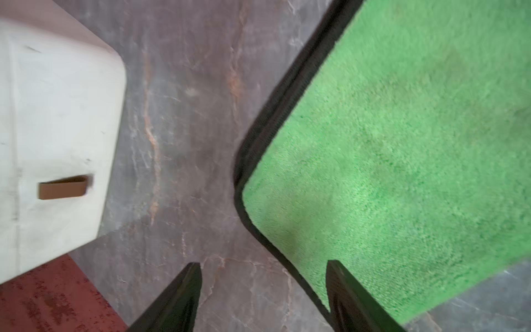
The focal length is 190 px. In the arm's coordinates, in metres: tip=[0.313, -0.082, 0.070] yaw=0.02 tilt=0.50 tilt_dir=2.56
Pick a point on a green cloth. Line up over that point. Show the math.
Green cloth: pixel (390, 182)
Spot straight below the gripper: (294, 217)
Offset right in the picture ≈ 0.061 m
Offset up in the picture ≈ 0.034 m
Picture right, in the arm's axes = (cos(yaw), sin(yaw)) = (cos(0.02), sin(0.02)) = (1.000, 0.020)
Picture up, in the arm's axes = (-sin(yaw), cos(yaw)) = (-0.020, 1.000)
Move = offset right × picture right + offset up × picture up = 0.061 × (1.000, 0.020) + 0.034 × (-0.020, 1.000) = (0.060, 0.035) m
Goal = tip + move = (0.313, -0.082) + (0.060, 0.035) = (0.373, -0.047) m
Length of the move = √(0.060² + 0.035²) = 0.069 m
Already lined up (within 0.02 m)? 0.069 ≥ 0.02, so no
